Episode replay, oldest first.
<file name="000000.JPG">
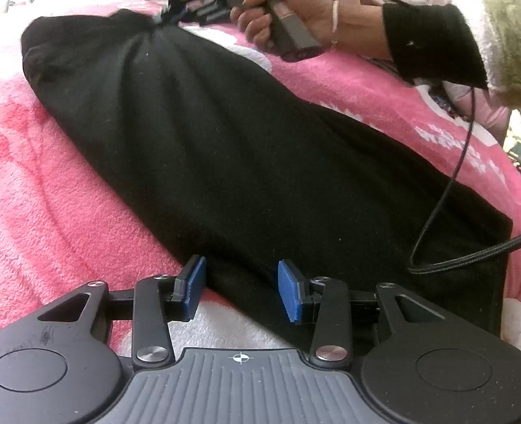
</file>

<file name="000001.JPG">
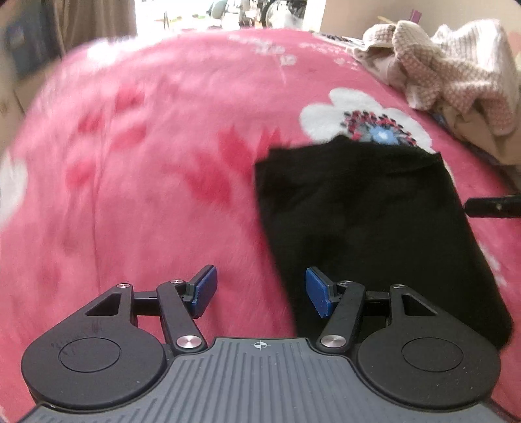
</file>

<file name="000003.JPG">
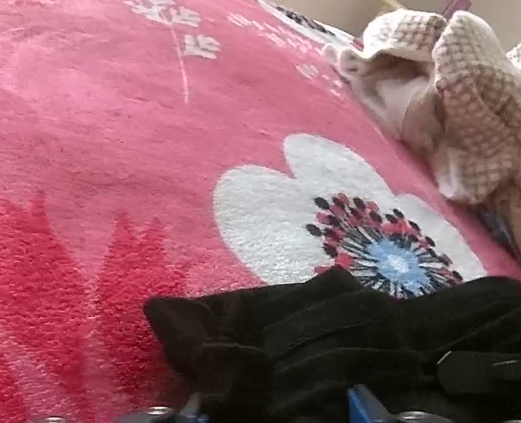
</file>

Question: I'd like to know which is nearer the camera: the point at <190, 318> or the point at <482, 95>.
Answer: The point at <190, 318>.

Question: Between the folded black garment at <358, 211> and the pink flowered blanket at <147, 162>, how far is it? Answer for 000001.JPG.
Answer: Roughly 20.3 centimetres.

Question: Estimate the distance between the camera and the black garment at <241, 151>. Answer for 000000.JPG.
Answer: Roughly 19.6 centimetres.

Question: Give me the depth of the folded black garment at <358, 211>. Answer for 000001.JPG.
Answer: Roughly 20.1 centimetres.

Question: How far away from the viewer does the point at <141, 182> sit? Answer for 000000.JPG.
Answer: Roughly 16.5 centimetres.

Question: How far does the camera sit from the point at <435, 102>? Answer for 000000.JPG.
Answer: Roughly 41.5 centimetres.

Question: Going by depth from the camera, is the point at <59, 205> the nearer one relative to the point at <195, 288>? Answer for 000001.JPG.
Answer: No.

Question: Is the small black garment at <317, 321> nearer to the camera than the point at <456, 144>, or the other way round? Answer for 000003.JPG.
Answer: The small black garment at <317, 321>.

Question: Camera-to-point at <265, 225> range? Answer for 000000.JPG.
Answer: Roughly 16.5 centimetres.

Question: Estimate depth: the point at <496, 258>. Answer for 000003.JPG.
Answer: Roughly 40.5 centimetres.

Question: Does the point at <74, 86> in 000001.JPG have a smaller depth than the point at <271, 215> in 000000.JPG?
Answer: No.

